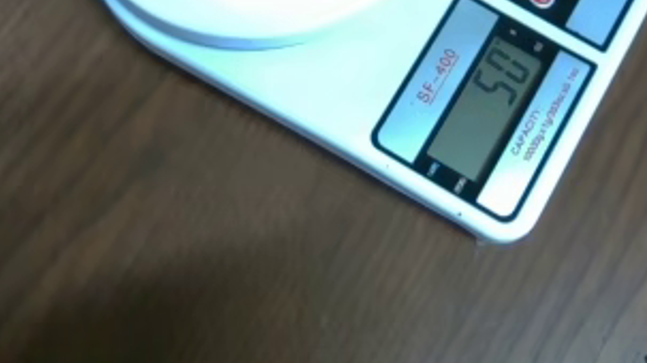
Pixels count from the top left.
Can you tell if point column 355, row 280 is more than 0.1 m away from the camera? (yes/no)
yes
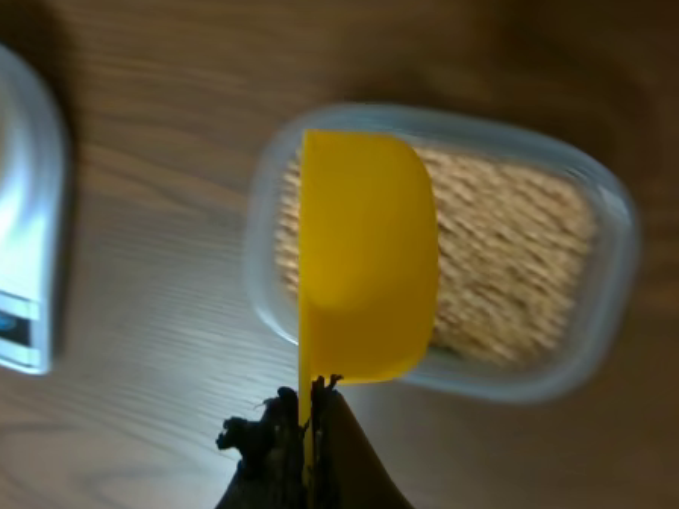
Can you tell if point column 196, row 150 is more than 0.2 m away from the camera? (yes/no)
yes
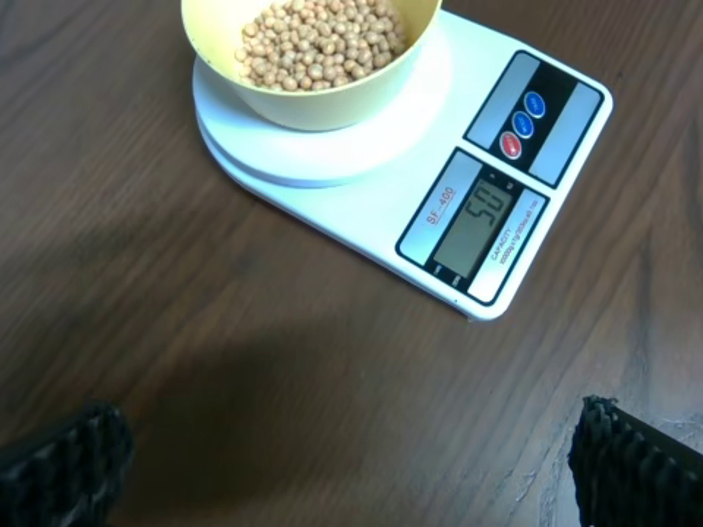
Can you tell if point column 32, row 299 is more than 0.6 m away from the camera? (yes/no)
no
